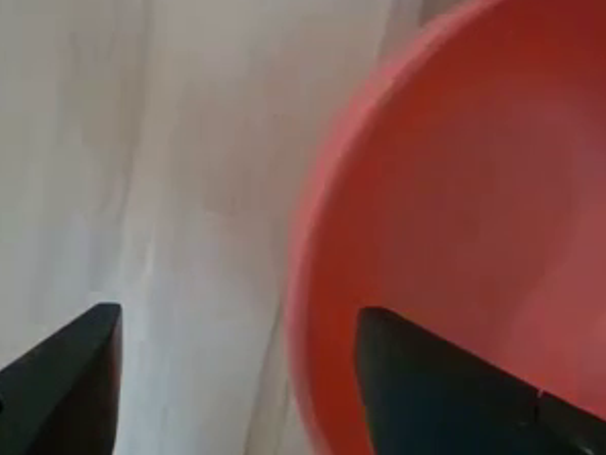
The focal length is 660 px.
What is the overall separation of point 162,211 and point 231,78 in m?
0.045

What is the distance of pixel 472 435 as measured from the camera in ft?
0.242

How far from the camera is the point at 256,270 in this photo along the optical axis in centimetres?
21.0

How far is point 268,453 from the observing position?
0.755 feet

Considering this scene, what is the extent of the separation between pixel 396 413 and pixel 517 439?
25mm

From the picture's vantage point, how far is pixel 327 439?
0.146 metres

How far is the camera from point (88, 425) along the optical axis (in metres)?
0.081

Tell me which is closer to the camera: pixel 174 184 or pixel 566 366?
pixel 174 184

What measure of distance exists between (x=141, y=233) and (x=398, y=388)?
12.5 cm

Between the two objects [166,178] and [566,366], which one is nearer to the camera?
[166,178]

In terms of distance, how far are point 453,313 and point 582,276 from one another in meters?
0.041

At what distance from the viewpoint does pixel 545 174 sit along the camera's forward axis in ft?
0.708

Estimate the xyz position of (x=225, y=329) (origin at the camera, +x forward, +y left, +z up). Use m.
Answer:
(0.213, 0.026, -0.033)

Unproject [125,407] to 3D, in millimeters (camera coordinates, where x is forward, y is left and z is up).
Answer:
(212, 59, -59)

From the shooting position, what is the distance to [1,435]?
0.061 m

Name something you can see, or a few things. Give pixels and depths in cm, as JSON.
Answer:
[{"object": "red bowl", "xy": [574, 200], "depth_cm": 22.0}]

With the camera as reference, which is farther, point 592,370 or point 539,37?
point 592,370

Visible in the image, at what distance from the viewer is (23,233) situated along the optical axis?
0.188m
